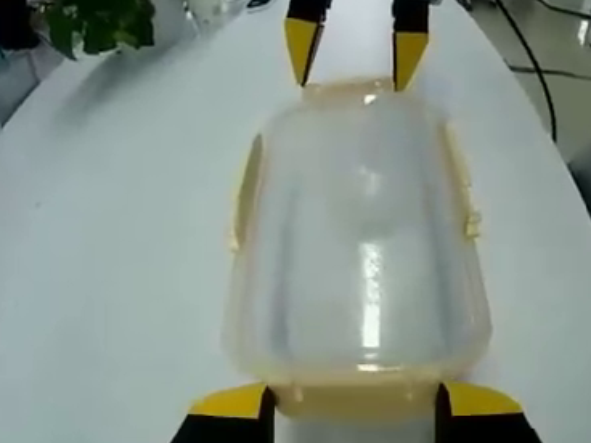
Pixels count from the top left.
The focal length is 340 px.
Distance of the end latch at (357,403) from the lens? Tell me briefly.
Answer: Estimated at 114 millimeters.
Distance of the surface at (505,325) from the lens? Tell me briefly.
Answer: Estimated at 168 millimeters.
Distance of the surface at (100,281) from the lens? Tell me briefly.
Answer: Estimated at 264 millimeters.
